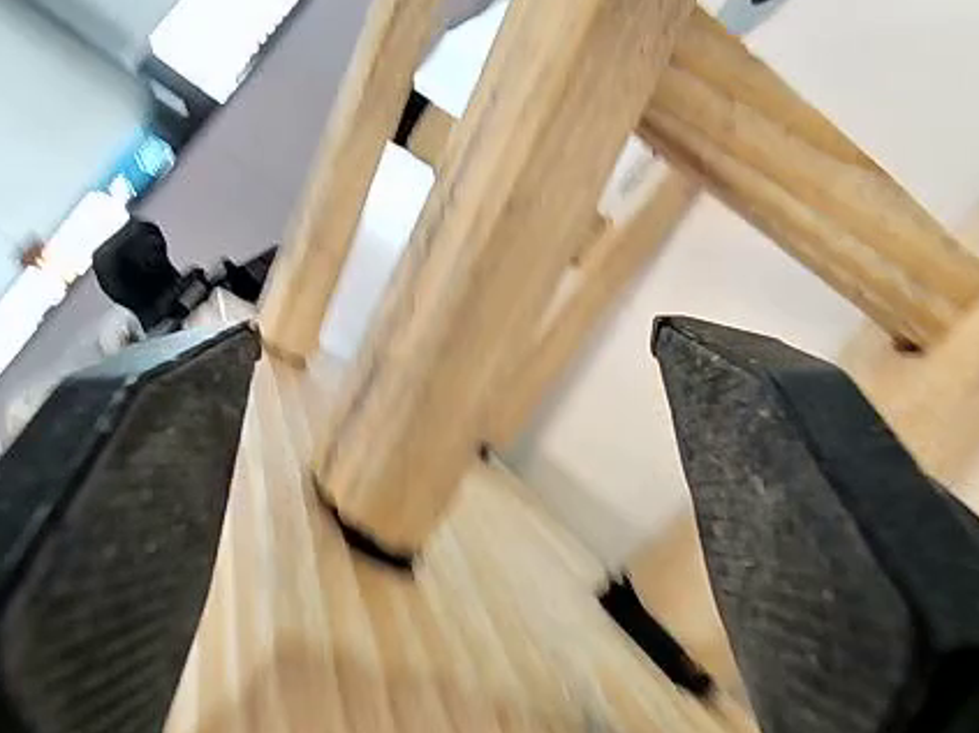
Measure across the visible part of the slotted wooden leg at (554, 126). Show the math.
Real size ≈ 2.5 cm
Edge pixels: (476, 93), (617, 153)
Size in pixels = √((617 - 476)² + (153 - 93)²) = 153 px
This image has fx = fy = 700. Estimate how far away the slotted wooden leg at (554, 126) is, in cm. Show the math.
Distance = focal length · real size / size in pixels = 700 · 2.5 / 153 = 11.4 cm
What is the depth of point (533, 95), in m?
0.107
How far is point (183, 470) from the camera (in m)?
0.075
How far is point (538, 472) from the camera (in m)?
0.294
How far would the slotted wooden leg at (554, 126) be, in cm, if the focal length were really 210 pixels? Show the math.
Distance = focal length · real size / size in pixels = 210 · 2.5 / 153 = 3.4 cm
